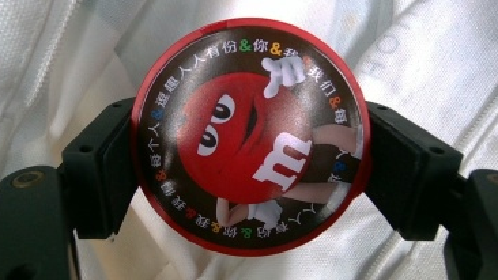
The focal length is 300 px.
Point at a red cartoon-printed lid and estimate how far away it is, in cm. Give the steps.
Location: (251, 120)
Edge pixels: (132, 137), (369, 137)
Span in the image = 369 - 132 = 237 px
Actual span: about 5.8 cm
Distance = focal length * actual span / span in the image = 300 * 5.8 / 237 = 7.3 cm
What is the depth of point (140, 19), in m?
0.149
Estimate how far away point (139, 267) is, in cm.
15.1
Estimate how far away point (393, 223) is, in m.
0.074
